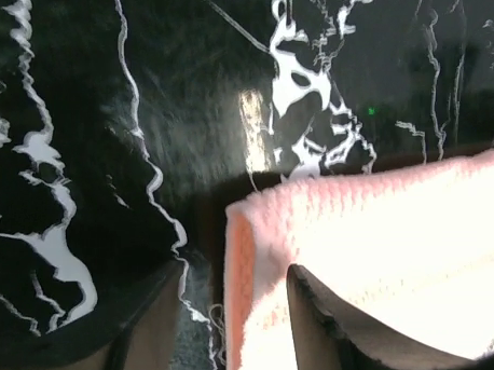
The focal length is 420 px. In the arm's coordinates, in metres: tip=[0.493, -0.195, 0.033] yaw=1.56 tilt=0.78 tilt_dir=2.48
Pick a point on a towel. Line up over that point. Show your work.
Towel: at (440, 248)
Where the gripper would land: (224, 267)
Offset right in the image ~ 0.124 m
Offset up in the image ~ -0.013 m (as if seen from straight overhead; perspective puts the point's pixel above the landing spot)
Image right, in the arm's axes = (cos(yaw), sin(yaw)) = (cos(1.56), sin(1.56)) = (0.011, 1.000)
Image up, in the arm's axes = (-sin(yaw), cos(yaw)) = (-1.000, 0.011)
Move = offset right * image right + offset up * image up = 0.124 * (0.011, 1.000) + (-0.013) * (-1.000, 0.011) = (0.014, 0.124) m
New position = tip + move = (0.493, -0.195) + (0.014, 0.124) = (0.507, -0.071) m
Length of the move = sqrt(0.014**2 + 0.124**2) = 0.125 m
Lined up before the move (within 0.02 m)? 0.125 >= 0.02, so no
